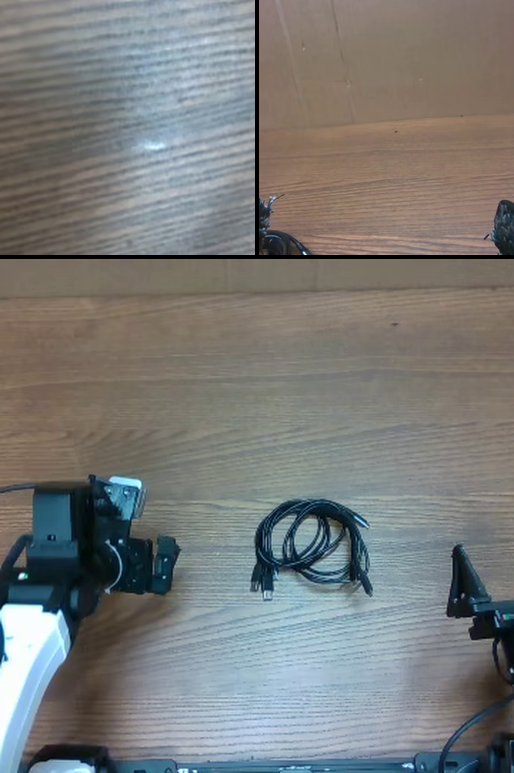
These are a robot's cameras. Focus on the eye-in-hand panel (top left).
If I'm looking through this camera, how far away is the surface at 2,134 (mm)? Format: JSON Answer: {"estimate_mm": 183}
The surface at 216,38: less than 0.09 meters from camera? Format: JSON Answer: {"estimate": false}
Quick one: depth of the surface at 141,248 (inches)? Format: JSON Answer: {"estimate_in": 7.3}
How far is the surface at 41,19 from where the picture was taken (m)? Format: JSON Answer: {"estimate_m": 0.183}
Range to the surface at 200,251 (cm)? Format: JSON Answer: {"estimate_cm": 18.7}
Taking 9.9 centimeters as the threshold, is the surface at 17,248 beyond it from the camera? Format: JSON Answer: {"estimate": true}
